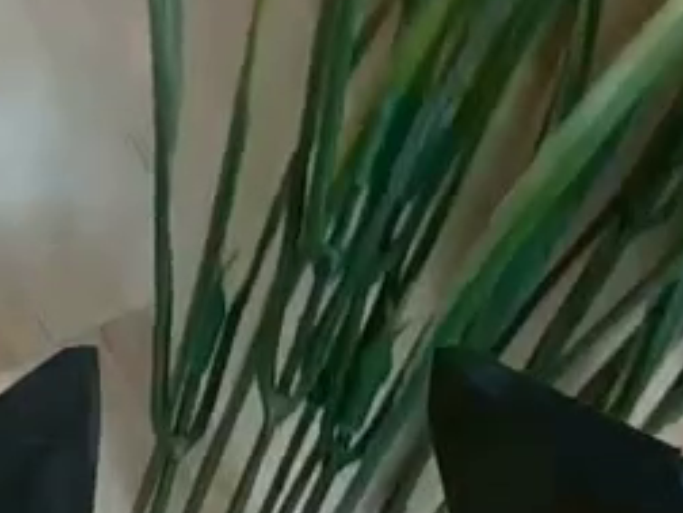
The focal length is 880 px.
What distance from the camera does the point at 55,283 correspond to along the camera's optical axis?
146mm

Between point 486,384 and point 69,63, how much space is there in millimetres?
89

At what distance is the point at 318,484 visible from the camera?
0.156 metres

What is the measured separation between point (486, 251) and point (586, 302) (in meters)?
0.021

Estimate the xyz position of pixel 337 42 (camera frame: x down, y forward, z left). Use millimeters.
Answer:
(-36, 146, 1)

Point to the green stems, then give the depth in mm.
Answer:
[332, 291], 150 mm

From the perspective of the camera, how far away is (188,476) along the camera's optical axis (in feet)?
0.501

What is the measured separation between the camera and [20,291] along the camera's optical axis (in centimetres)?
14.5

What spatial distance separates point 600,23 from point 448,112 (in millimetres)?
32

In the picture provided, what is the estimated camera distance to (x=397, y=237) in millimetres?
150

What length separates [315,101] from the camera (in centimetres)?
14.9

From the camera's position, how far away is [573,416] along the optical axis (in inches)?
3.52

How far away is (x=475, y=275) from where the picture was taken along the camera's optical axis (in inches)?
5.96

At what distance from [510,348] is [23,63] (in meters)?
0.097

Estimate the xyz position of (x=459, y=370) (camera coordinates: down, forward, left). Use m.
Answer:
(0.013, 0.104, -0.013)
